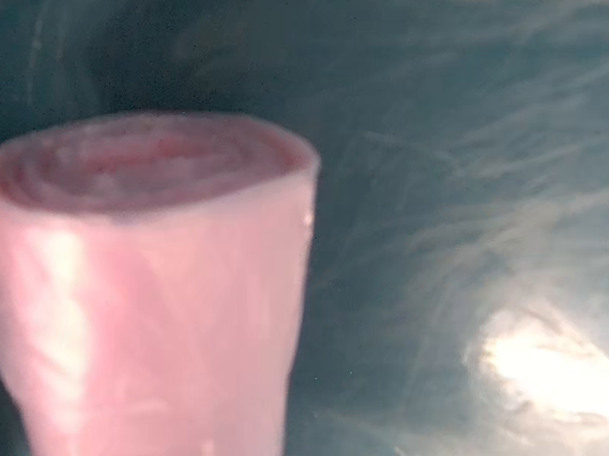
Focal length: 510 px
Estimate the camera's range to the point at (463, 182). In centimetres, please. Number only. 8.0
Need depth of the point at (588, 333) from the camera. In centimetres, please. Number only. 9.0
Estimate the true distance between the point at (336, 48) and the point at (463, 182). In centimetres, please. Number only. 2.5
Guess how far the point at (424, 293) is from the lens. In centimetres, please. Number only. 8.9
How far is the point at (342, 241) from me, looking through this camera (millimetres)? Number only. 86
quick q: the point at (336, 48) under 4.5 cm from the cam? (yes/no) No
